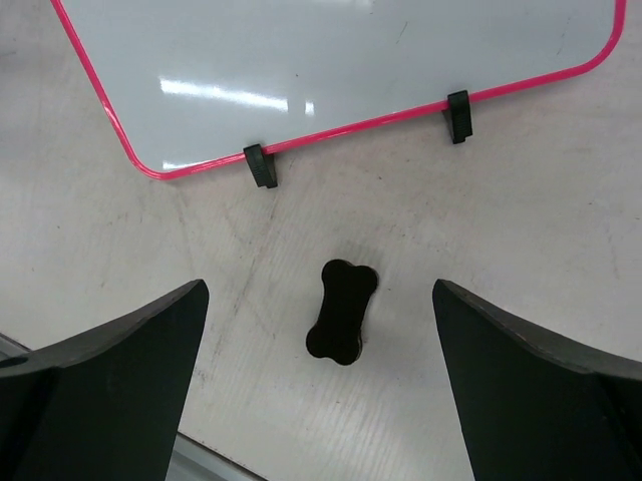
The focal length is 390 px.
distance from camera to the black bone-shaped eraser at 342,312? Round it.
roughly 27 cm
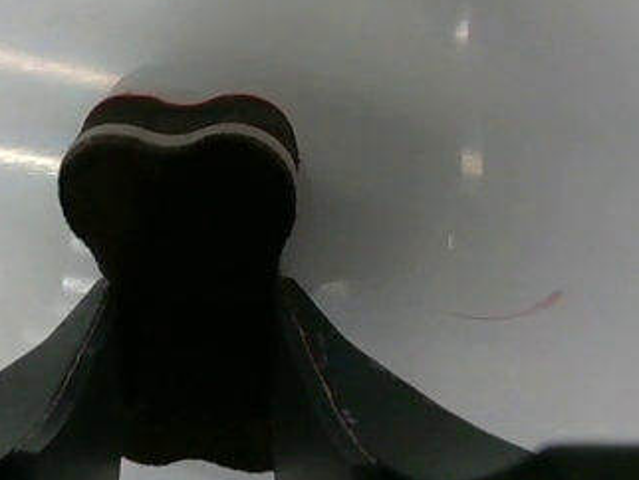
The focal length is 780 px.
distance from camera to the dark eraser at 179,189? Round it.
roughly 13 cm
